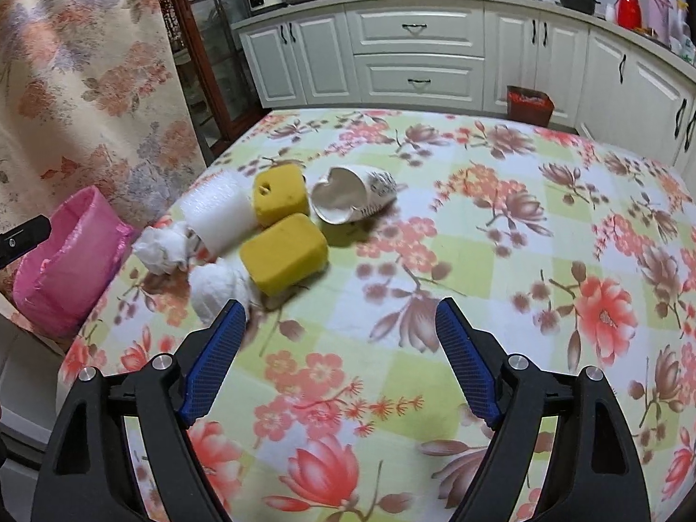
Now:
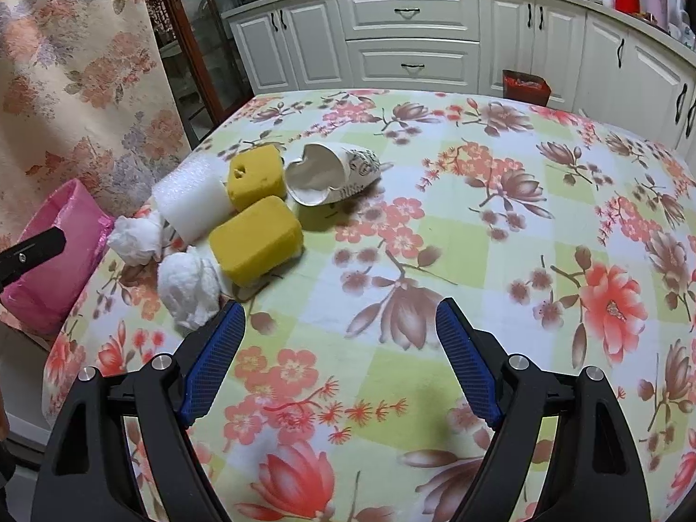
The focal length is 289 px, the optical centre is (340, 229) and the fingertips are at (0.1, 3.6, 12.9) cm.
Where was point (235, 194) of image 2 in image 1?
[262, 210]
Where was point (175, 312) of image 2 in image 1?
[208, 319]
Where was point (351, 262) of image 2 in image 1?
[372, 275]
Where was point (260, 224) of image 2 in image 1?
[288, 239]
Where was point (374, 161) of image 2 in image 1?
[391, 183]
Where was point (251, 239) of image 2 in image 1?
[281, 253]
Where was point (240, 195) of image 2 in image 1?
[266, 211]
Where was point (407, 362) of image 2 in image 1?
[423, 363]
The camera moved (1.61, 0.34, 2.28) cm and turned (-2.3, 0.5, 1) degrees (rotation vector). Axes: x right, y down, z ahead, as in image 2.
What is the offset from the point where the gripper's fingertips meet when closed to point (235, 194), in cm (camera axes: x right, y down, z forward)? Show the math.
Same point in image 1: (262, 210)
Lens distortion: too large to triangulate
Estimated depth ≈ 24.5 cm
Right of the camera ≈ -9.4 cm
Down from the camera ≈ -3.2 cm
Offset = (right, down, depth) - fingertips = (-9.4, -3.2, 24.5) - (0.1, 3.6, 12.9) = (-9.5, -6.8, 11.6) cm
Between the fingers? no
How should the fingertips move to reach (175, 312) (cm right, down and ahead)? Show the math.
Same point in image 1: (208, 319)
Lens distortion: too large to triangulate
Estimated depth ≈ 18.1 cm
Right of the camera ≈ -12.1 cm
Down from the camera ≈ 6.0 cm
Offset = (right, down, depth) - fingertips = (-12.1, 6.0, 18.1) - (0.1, 3.6, 12.9) = (-12.2, 2.4, 5.2) cm
Between the fingers? no
